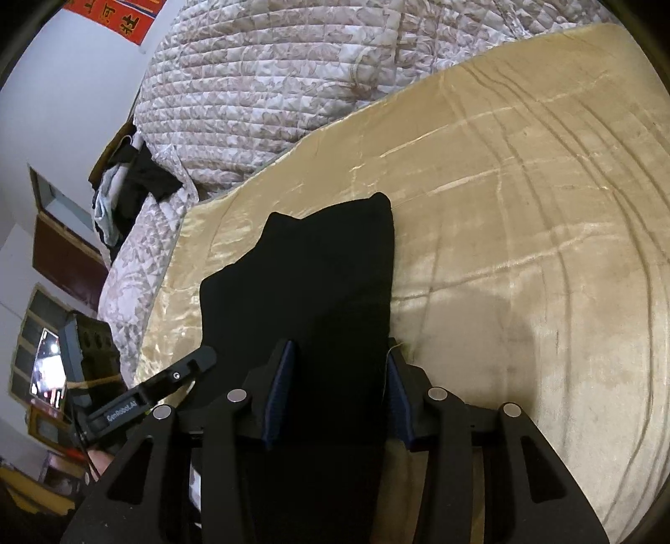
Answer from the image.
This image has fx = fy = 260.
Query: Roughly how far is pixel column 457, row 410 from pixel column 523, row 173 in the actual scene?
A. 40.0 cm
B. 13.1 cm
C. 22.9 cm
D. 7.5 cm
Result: B
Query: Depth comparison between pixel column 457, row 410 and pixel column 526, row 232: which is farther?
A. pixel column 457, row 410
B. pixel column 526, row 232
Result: B
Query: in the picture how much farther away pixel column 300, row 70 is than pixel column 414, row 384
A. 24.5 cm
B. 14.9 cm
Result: A
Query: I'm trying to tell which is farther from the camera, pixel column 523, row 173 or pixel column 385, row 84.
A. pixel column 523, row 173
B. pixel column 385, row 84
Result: B
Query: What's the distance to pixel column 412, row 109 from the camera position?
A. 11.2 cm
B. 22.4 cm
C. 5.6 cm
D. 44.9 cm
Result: B
